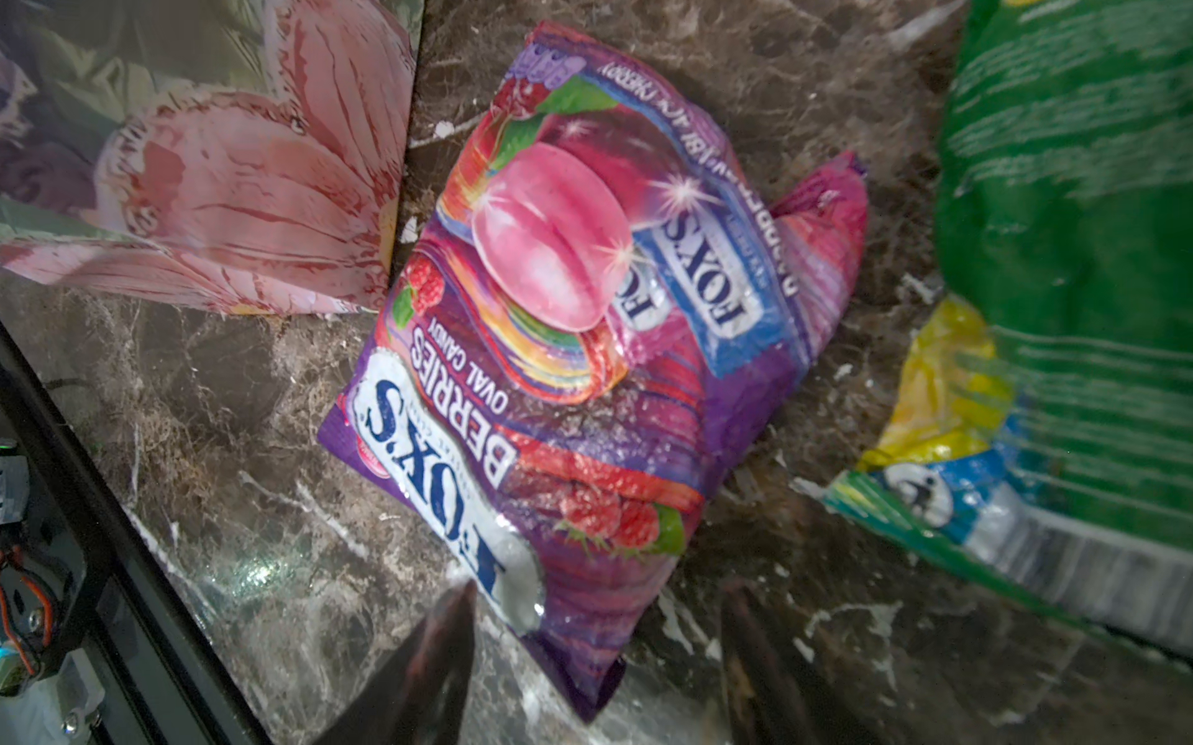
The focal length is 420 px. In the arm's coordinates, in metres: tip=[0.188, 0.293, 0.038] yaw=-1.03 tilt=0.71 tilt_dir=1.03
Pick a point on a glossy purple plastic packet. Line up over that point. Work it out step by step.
Glossy purple plastic packet: at (611, 314)
Spot straight below the gripper: (591, 606)
Gap right in the picture ≈ 0.011 m
Gap up in the picture ≈ 0.059 m
Picture right, in the arm's axes = (cos(yaw), sin(yaw)) = (cos(-1.03), sin(-1.03)) = (0.515, -0.857)
Picture up, in the arm's axes = (-sin(yaw), cos(yaw)) = (0.857, 0.515)
Move = gap right × picture right + gap up × picture up = 0.011 × (0.515, -0.857) + 0.059 × (0.857, 0.515) = (0.056, 0.021) m
New position = tip + move = (0.188, 0.293) + (0.056, 0.021) = (0.244, 0.314) m
Length of the move = √(0.056² + 0.021²) = 0.060 m
Lined up before moving (within 0.02 m)? 0.060 ≥ 0.02, so no
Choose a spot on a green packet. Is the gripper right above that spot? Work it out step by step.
Green packet: at (1025, 474)
Spot straight below the gripper: (591, 606)
Gap right in the picture ≈ 0.076 m
Gap up in the picture ≈ 0.030 m
Picture right, in the arm's axes = (cos(yaw), sin(yaw)) = (cos(-1.03), sin(-1.03)) = (0.515, -0.857)
Picture up, in the arm's axes = (-sin(yaw), cos(yaw)) = (0.857, 0.515)
Move = gap right × picture right + gap up × picture up = 0.076 × (0.515, -0.857) + 0.030 × (0.857, 0.515) = (0.065, -0.050) m
New position = tip + move = (0.188, 0.293) + (0.065, -0.050) = (0.253, 0.243) m
Length of the move = √(0.065² + (-0.050)²) = 0.082 m
Lined up (within 0.02 m)? 0.082 ≥ 0.02, so no
